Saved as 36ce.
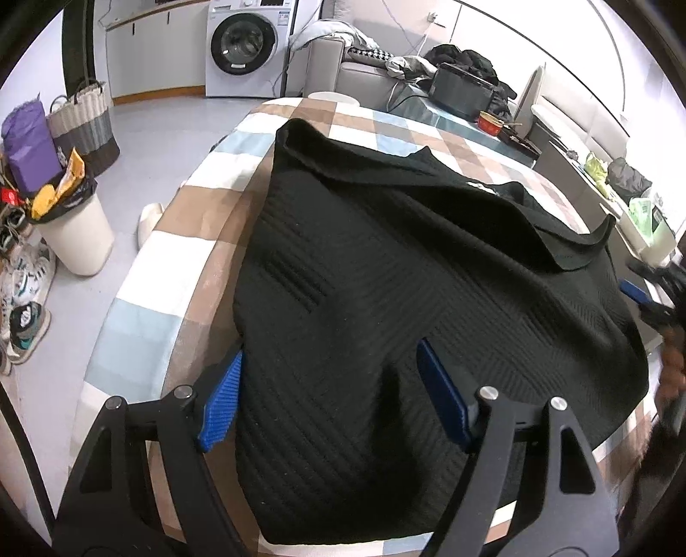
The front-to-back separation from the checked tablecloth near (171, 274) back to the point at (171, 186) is 837 millimetres.
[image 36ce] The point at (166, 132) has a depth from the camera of 1335 millimetres.
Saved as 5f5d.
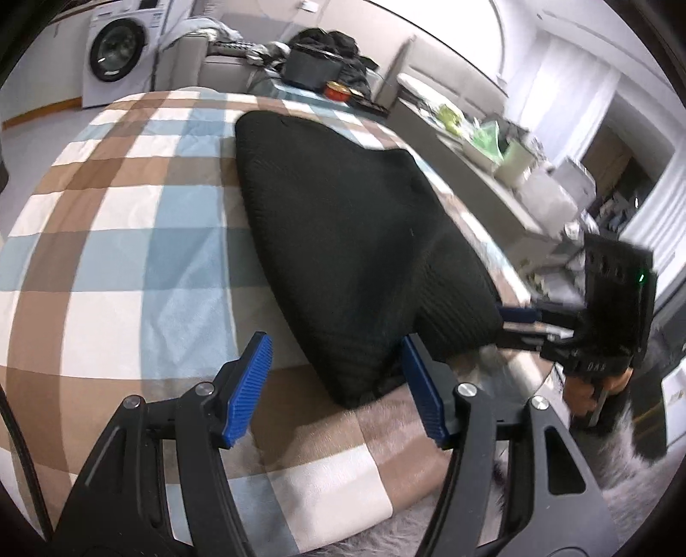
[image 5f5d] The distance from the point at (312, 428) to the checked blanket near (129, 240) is 221 millimetres.
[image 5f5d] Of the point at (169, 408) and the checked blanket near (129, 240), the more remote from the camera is the checked blanket near (129, 240).
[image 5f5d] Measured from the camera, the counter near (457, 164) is 661 millimetres away.
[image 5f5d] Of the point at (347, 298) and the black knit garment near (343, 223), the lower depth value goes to the point at (347, 298).
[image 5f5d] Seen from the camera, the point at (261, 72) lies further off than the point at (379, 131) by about 656 millimetres.
